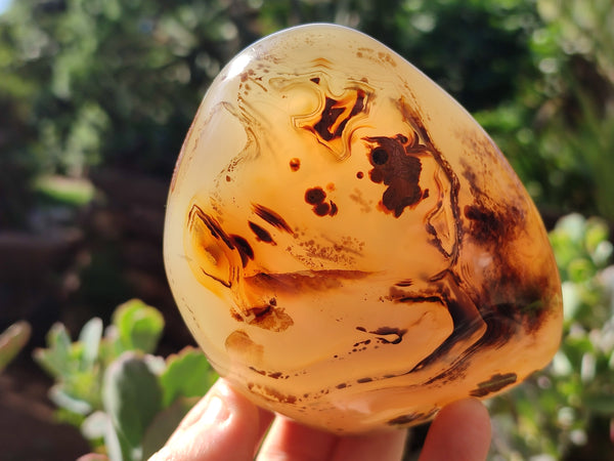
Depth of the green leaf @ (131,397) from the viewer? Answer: About 44.1cm.
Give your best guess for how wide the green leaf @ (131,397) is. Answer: About 2.9cm.
